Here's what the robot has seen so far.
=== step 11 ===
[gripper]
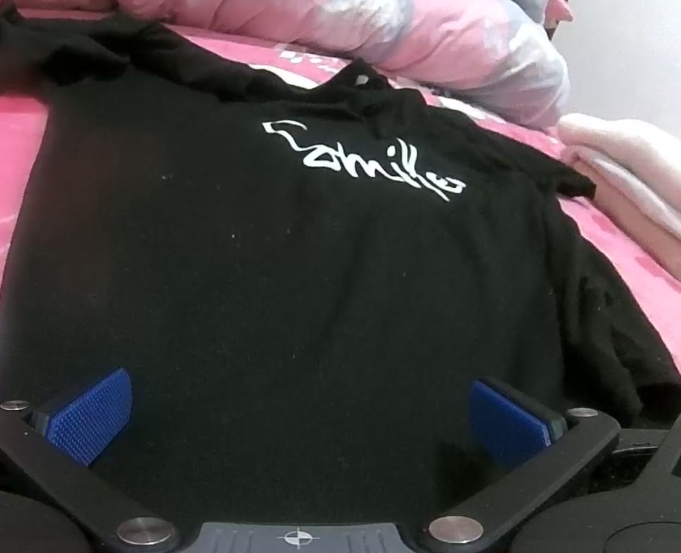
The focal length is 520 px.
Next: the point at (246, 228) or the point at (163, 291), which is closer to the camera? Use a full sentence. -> Between the point at (246, 228) and the point at (163, 291), the one more in the foreground is the point at (163, 291).
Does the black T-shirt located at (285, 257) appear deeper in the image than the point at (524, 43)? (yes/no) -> no
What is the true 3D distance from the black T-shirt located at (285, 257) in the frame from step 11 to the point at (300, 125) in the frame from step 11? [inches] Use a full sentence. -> The estimated distance from the point at (300, 125) in the frame from step 11 to the black T-shirt located at (285, 257) in the frame from step 11 is 7.6 inches.
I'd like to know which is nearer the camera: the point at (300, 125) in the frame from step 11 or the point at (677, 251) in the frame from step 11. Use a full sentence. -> Of the point at (677, 251) in the frame from step 11 and the point at (300, 125) in the frame from step 11, the one nearer the lens is the point at (300, 125) in the frame from step 11.
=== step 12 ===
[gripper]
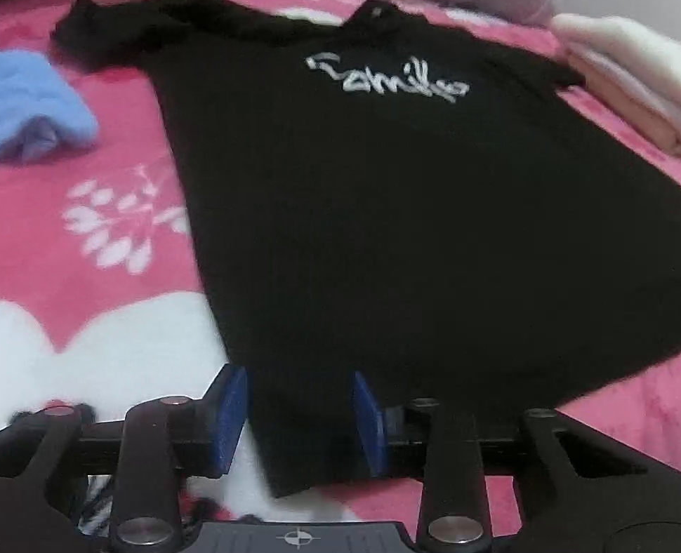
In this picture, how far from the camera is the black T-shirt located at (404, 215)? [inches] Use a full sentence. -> The depth of the black T-shirt located at (404, 215) is 11.5 inches.
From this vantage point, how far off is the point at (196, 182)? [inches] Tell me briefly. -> The scene depth at the point at (196, 182) is 10.8 inches.
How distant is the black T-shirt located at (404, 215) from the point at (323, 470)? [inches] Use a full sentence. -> The Euclidean distance from the point at (323, 470) to the black T-shirt located at (404, 215) measures 6.5 inches.
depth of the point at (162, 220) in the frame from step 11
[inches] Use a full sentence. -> The depth of the point at (162, 220) in the frame from step 11 is 8.2 inches.
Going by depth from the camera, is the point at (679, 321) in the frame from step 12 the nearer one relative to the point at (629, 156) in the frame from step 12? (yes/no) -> yes
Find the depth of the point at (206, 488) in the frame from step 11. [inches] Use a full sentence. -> The point at (206, 488) in the frame from step 11 has a depth from the camera of 4.5 inches.
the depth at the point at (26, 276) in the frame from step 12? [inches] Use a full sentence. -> The depth of the point at (26, 276) in the frame from step 12 is 7.8 inches.
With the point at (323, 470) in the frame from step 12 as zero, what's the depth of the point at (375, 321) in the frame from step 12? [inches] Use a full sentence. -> The front-to-back separation from the point at (323, 470) in the frame from step 12 back to the point at (375, 321) in the frame from step 12 is 2.4 inches.
